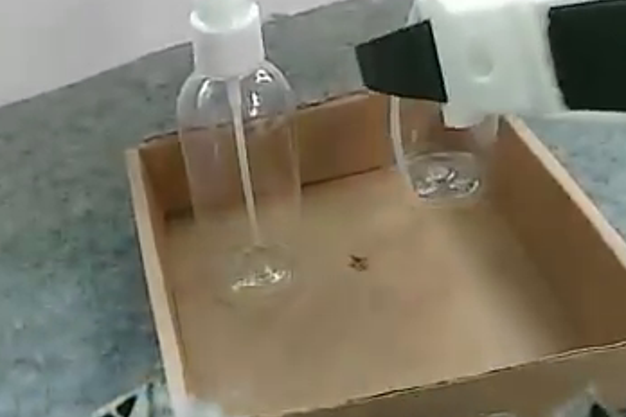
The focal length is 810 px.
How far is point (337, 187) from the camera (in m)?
0.367
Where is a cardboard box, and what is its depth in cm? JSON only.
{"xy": [509, 302], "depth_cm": 30.6}
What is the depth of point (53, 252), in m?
0.368
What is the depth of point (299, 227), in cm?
35.2
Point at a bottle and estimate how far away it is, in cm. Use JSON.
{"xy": [238, 101], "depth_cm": 26.8}
